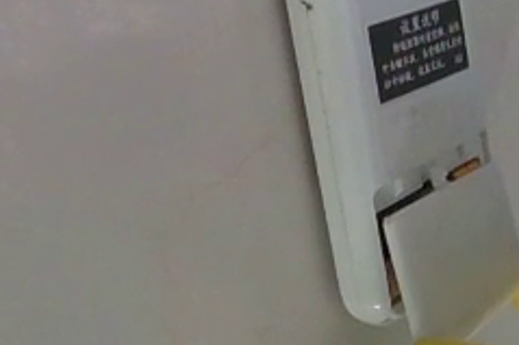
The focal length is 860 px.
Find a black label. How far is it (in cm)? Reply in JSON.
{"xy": [418, 48], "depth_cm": 19.0}
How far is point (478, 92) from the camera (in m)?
0.206
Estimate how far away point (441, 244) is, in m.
0.192
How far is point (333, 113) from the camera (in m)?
0.181
